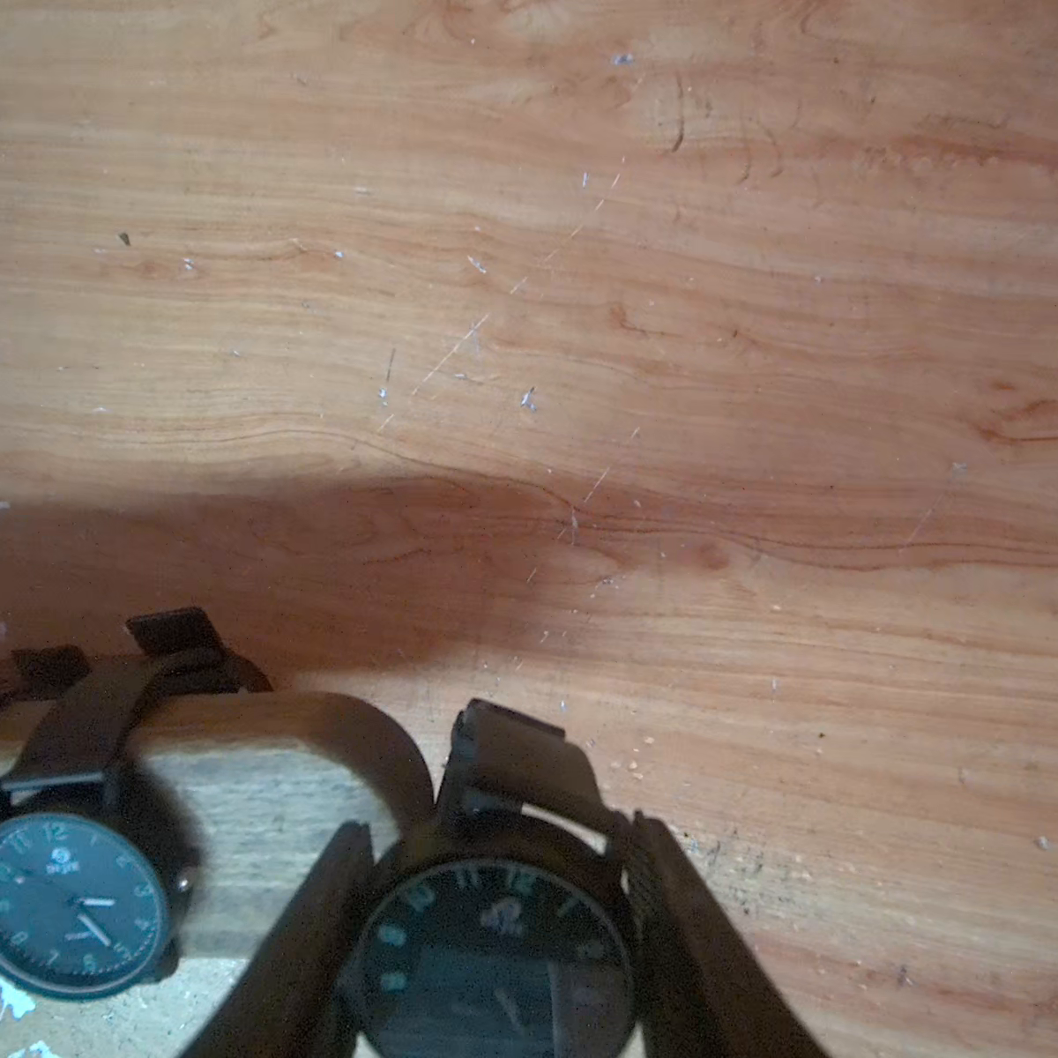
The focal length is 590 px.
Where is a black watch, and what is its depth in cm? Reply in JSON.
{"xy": [495, 949], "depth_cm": 7.2}
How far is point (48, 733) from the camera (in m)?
0.122
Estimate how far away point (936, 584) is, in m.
0.189
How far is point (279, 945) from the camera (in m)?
0.065
